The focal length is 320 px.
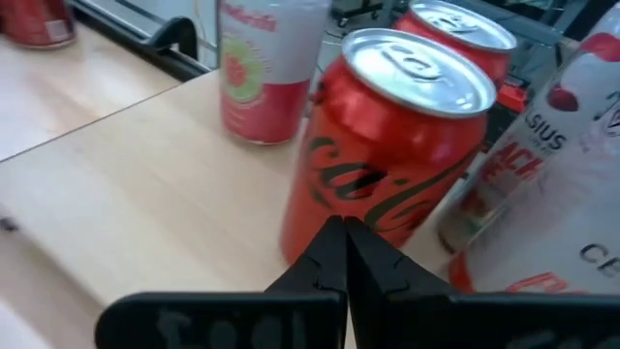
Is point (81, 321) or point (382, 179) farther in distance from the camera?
point (81, 321)

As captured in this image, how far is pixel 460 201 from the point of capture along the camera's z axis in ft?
0.642

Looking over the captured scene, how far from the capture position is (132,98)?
1.039ft

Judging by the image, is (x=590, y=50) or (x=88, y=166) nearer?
(x=590, y=50)

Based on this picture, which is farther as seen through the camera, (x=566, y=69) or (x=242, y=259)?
(x=242, y=259)

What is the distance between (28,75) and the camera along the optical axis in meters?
0.305

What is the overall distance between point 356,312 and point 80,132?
224 millimetres

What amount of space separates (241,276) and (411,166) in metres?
0.113

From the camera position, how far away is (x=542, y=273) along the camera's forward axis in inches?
4.24

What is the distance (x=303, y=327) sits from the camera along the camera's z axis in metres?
0.034

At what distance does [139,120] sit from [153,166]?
4.9 cm

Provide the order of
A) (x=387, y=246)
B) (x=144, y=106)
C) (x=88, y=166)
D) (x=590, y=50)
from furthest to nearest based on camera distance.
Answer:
1. (x=144, y=106)
2. (x=88, y=166)
3. (x=590, y=50)
4. (x=387, y=246)

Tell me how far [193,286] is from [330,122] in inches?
4.49

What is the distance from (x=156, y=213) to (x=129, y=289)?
0.045m

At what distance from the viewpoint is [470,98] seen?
10.1 centimetres

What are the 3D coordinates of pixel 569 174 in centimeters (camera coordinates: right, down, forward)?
(8.4, 0.0, 10.2)

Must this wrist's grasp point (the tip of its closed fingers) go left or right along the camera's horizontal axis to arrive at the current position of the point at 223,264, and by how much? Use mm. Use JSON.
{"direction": "left", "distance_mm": 60}

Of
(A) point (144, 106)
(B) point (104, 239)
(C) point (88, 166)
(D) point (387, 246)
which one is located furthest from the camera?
(A) point (144, 106)

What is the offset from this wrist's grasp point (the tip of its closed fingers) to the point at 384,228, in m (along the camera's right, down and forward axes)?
(0.018, 0.002, 0.018)

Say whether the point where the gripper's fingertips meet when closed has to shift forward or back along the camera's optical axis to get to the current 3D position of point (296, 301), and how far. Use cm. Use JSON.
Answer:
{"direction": "back", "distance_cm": 7.5}

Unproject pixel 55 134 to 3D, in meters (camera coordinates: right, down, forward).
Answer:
(-0.219, -0.036, 0.264)

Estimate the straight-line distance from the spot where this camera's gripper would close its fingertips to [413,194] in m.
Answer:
0.028

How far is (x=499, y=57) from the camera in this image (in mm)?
140

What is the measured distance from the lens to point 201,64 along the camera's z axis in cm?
35.5

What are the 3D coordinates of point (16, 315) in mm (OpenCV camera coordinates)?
(-164, 77, 173)

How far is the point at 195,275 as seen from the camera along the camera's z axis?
165 millimetres

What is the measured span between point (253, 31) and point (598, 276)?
0.181 metres
